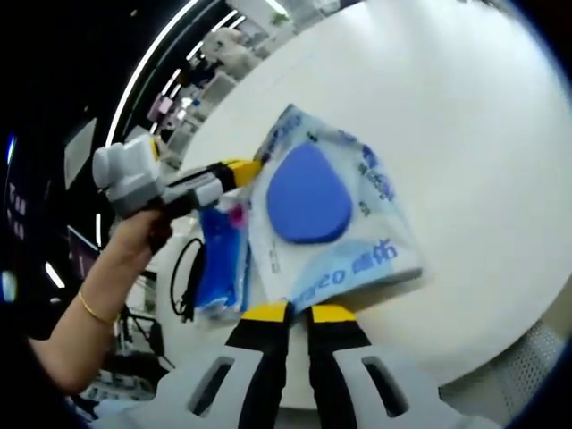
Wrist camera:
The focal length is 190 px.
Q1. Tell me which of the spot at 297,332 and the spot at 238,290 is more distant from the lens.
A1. The farther one is the spot at 238,290.

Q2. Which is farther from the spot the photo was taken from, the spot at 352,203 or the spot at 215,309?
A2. My answer is the spot at 215,309.

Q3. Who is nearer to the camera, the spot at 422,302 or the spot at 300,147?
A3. The spot at 422,302.

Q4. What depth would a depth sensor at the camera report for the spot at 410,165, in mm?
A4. About 114 millimeters.

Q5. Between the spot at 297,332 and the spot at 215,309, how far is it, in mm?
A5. Looks like 97 millimeters.

